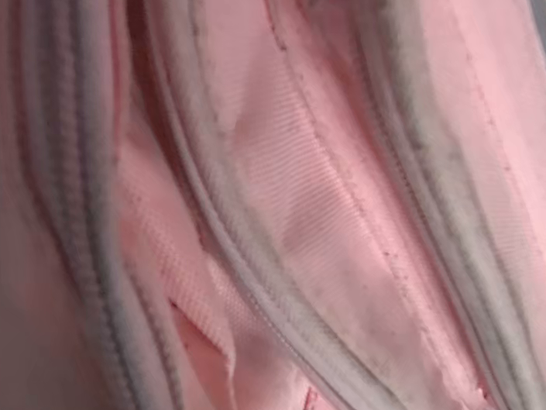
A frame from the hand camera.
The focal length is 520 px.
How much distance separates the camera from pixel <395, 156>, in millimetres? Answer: 87 millimetres.
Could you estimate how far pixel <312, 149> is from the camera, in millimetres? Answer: 88 millimetres.
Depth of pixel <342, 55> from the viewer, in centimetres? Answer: 8.3 centimetres.
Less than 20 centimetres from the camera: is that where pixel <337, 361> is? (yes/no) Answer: Yes.
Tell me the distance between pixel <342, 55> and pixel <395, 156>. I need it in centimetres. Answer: 1.7 centimetres.
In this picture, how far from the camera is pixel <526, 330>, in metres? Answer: 0.115 metres.
